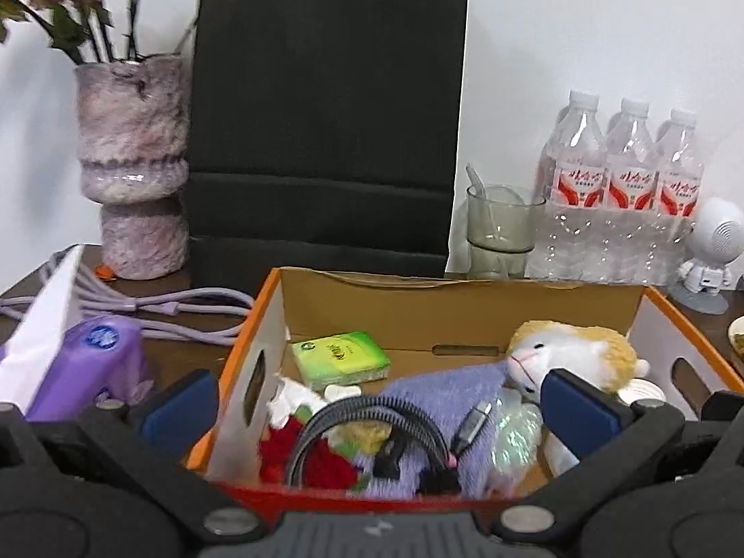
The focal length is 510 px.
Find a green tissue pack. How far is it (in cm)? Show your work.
Pixel: (340, 356)
Opposite edges: (297, 368), (385, 353)
Size in the image = √((385 − 297)² + (368 − 353)²) = 89 px
Physical size ≈ 6.9 cm
Distance from the camera = focal length × physical size / size in the image = 510 × 6.9 / 89 = 39.5 cm
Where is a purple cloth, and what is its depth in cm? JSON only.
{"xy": [438, 392], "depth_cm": 31.0}
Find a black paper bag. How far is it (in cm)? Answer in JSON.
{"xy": [326, 114], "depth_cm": 44.5}
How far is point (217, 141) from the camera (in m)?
0.452
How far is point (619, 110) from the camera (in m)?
0.526
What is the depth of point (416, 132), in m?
0.441
